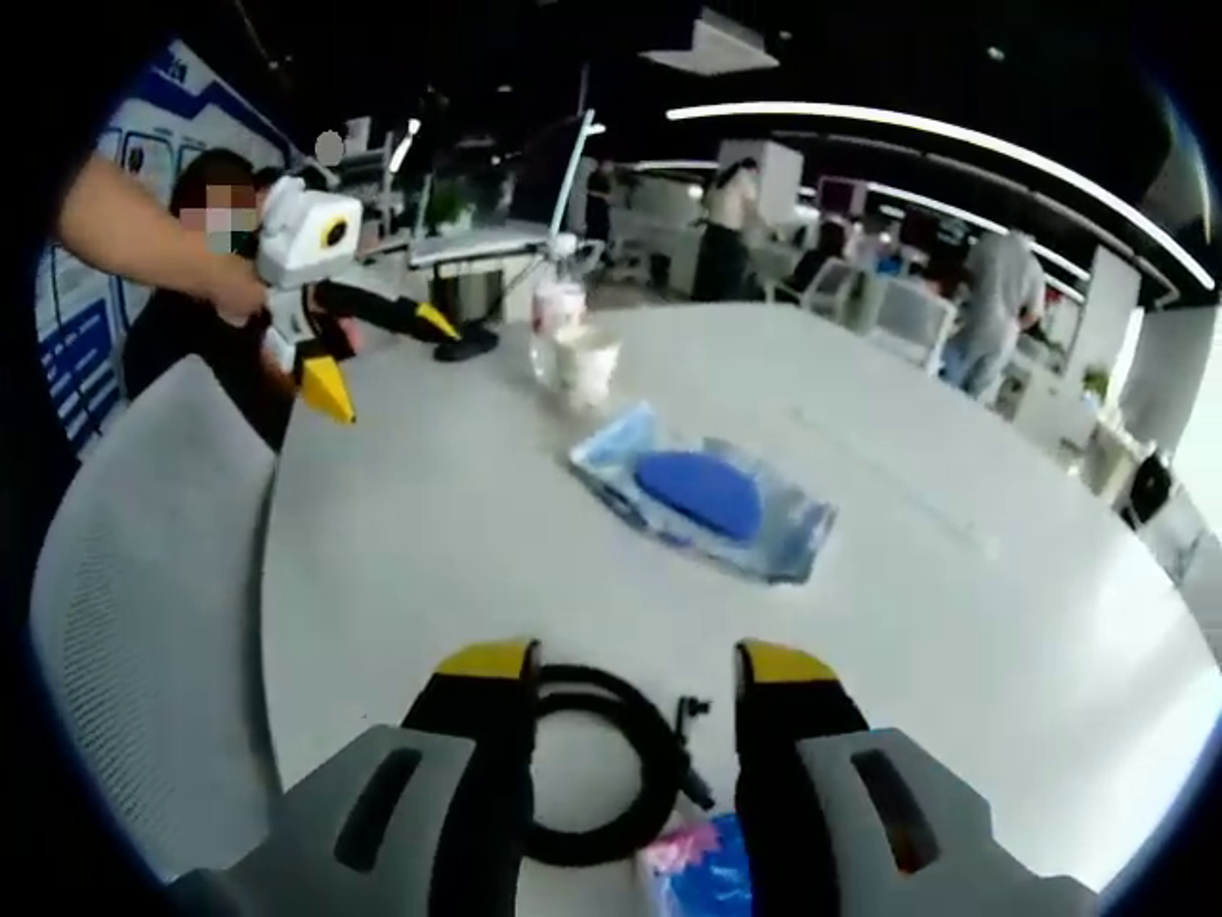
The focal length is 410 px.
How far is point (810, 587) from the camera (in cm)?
26.2
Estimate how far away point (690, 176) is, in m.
4.272
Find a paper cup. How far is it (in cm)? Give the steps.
Location: (592, 358)
Endpoints: (556, 365), (615, 365)
Apparent span = 615 - 556 = 59 px
True span ~ 5.7 cm
Distance = focal length * true span / apparent span = 410 * 5.7 / 59 = 39.6 cm
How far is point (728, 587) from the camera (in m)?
0.259
